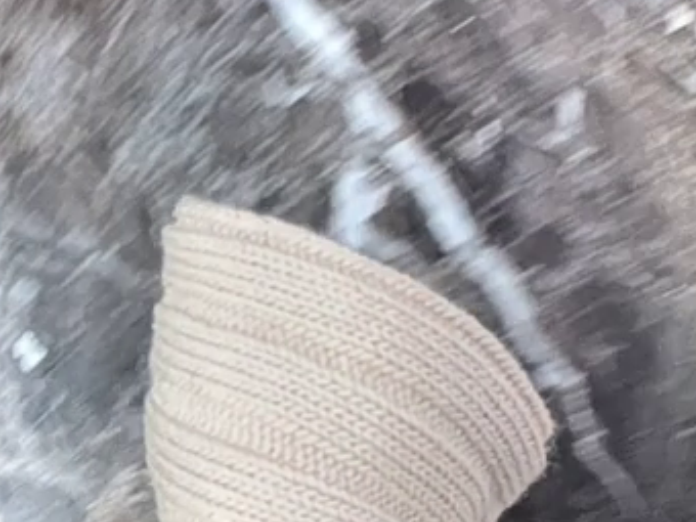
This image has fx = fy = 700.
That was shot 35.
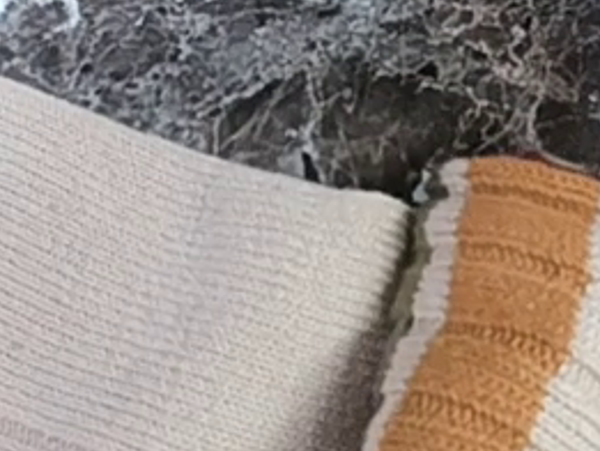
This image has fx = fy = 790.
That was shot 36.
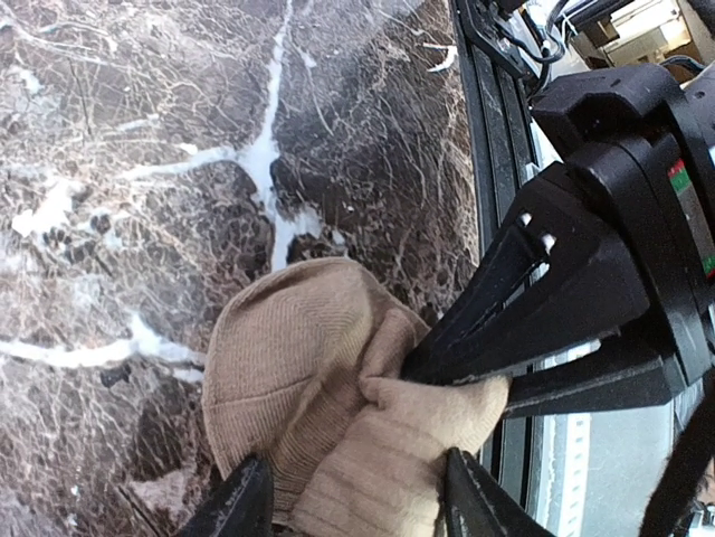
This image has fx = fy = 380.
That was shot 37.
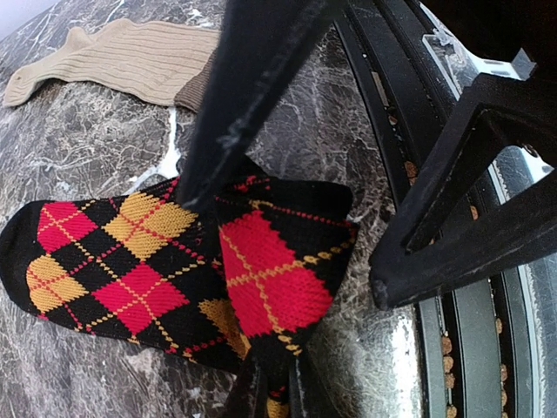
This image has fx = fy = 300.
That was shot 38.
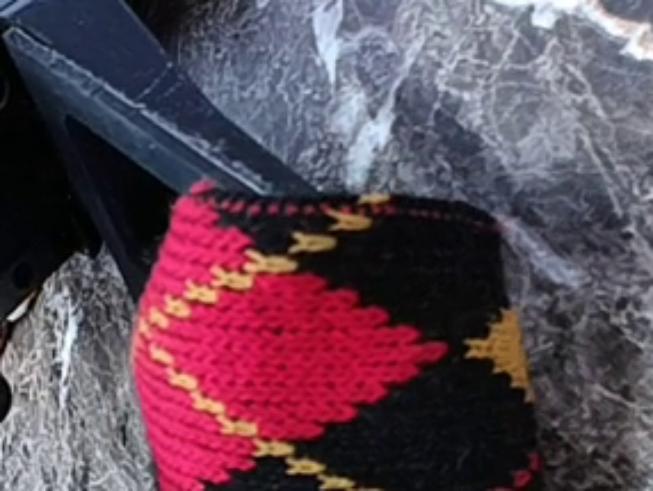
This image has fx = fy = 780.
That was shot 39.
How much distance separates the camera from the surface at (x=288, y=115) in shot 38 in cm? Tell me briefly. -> 15.9 centimetres, roughly.
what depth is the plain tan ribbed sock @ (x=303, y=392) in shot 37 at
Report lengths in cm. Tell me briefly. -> It's roughly 10.1 centimetres from the lens.
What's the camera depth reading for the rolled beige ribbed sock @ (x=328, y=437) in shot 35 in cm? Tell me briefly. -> About 7.3 centimetres.
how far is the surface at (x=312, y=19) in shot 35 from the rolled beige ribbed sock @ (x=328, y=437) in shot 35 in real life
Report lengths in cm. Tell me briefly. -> Just about 9.5 centimetres.
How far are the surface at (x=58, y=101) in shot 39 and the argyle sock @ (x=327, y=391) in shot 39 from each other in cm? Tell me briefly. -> 7.3 centimetres or so.
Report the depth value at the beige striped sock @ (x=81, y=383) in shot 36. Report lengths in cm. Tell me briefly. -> Close to 10.7 centimetres.
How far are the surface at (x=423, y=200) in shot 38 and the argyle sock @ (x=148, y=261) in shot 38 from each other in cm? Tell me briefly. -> The distance is about 12.1 centimetres.
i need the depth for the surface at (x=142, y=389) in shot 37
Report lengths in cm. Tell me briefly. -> Roughly 8.5 centimetres.
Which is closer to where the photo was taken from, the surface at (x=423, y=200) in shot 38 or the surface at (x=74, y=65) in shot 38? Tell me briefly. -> Going with the surface at (x=423, y=200) in shot 38.
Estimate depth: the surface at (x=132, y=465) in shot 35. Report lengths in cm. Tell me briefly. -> 11.7 centimetres, roughly.
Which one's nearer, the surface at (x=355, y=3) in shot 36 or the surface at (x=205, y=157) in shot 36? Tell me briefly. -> The surface at (x=205, y=157) in shot 36 is closest.
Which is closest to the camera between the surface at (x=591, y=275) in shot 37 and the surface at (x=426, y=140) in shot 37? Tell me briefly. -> I'd say the surface at (x=591, y=275) in shot 37.
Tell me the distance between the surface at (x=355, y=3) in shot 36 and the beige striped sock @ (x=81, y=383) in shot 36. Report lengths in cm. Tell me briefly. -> Looks like 8.2 centimetres.
